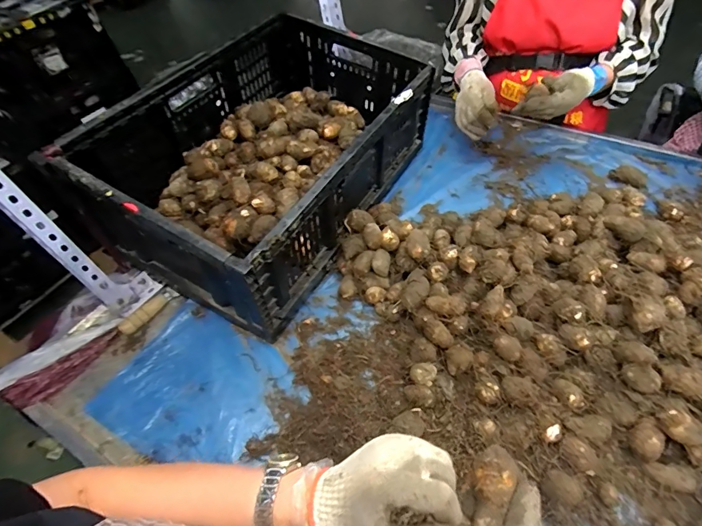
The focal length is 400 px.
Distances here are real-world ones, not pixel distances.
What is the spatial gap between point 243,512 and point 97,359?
1.609ft

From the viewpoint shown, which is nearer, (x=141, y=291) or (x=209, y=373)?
(x=209, y=373)

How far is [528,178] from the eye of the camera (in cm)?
87.1

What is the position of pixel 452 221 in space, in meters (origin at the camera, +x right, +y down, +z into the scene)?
(0.204, -0.083, 0.777)

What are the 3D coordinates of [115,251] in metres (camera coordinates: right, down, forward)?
(-0.444, -0.023, 0.794)

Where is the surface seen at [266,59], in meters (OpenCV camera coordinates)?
(-0.195, -0.481, 0.956)

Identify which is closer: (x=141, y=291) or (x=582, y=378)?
(x=582, y=378)

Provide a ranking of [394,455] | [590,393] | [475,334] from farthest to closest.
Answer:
[475,334] > [590,393] > [394,455]

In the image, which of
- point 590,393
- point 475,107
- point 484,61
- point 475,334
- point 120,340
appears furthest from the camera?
point 484,61

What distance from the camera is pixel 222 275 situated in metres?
0.551

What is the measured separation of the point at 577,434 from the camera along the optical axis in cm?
51.2

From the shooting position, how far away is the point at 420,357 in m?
0.610

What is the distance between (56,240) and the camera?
0.643 meters

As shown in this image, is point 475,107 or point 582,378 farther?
point 475,107

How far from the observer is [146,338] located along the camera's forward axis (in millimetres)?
728

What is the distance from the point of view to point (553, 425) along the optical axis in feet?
1.704

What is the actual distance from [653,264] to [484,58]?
0.618 meters

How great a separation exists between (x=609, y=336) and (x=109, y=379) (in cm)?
78.7

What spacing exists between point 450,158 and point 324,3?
1.494 feet

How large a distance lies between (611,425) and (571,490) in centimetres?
11.4

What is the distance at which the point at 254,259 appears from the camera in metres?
0.526

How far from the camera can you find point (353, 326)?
2.278 feet

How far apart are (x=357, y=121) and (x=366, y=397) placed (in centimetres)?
62.7
